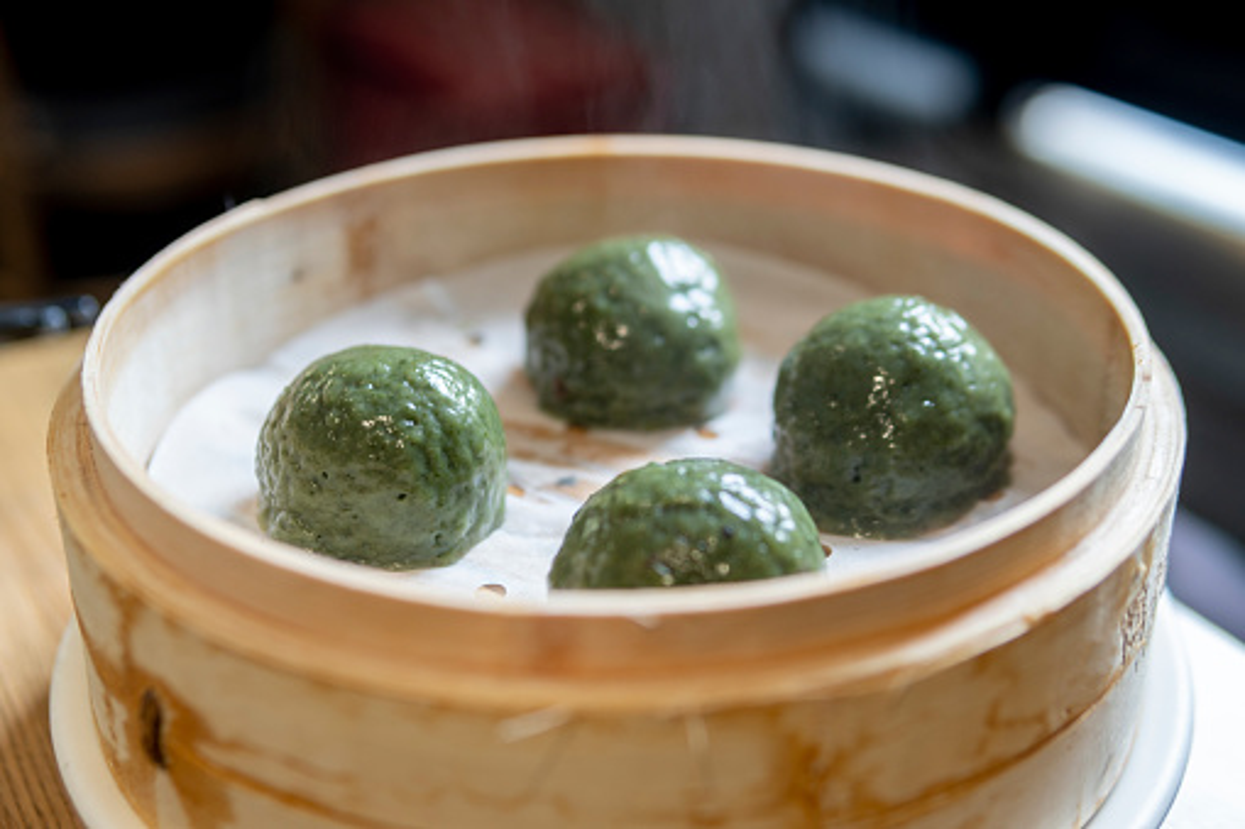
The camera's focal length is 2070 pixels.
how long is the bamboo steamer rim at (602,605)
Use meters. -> Approximately 0.187 meters
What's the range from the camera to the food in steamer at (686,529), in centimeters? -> Approximately 38.1 centimeters
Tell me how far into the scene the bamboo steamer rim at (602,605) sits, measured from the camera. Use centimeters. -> Approximately 34.0 centimeters
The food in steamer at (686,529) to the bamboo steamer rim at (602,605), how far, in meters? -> Approximately 0.044 meters
